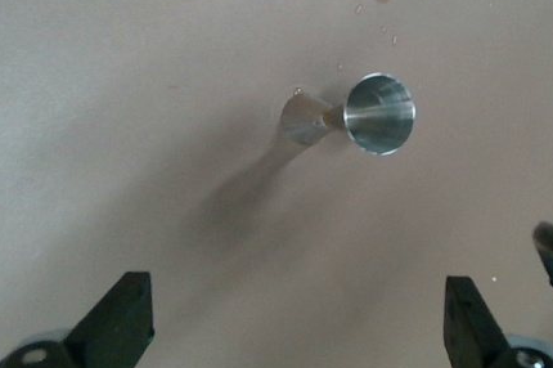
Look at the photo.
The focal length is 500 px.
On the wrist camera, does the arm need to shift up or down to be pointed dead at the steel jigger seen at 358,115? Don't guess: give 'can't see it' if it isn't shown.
Up
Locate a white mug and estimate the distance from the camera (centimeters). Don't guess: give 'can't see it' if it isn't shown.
can't see it
